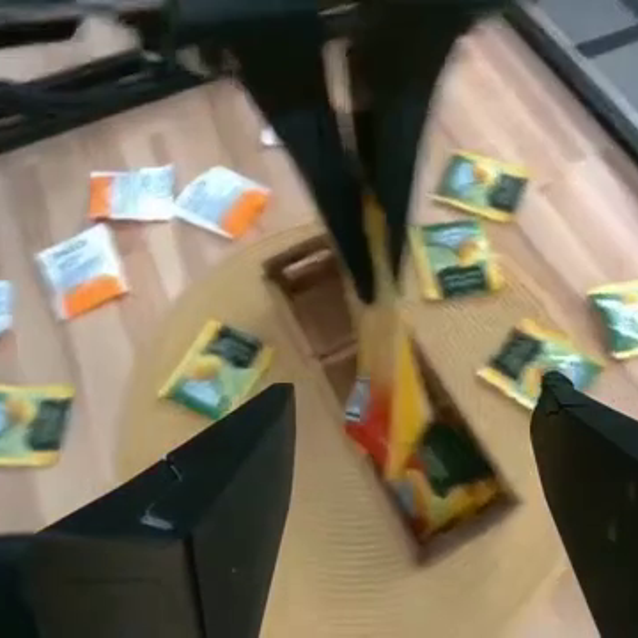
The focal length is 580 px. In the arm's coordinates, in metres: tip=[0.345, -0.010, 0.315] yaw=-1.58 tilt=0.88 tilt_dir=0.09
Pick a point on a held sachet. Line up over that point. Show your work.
Held sachet: at (396, 404)
Going straight down, the gripper lands at: (440, 576)
Gap right in the image ~ -0.008 m
Gap up in the image ~ 0.014 m
Image right, in the arm's axes = (cos(yaw), sin(yaw)) = (cos(-1.58), sin(-1.58)) = (-0.009, -1.000)
Image up, in the arm's axes = (-sin(yaw), cos(yaw)) = (1.000, -0.009)
Move = gap right * image right + gap up * image up = -0.008 * (-0.009, -1.000) + 0.014 * (1.000, -0.009) = (0.014, 0.008) m
Goal = tip + move = (0.345, -0.010) + (0.014, 0.008) = (0.359, -0.002) m
Distance to move = sqrt(0.014**2 + 0.008**2) = 0.016 m
Lined up before moving (within 0.02 m)? 0.016 < 0.02, so yes
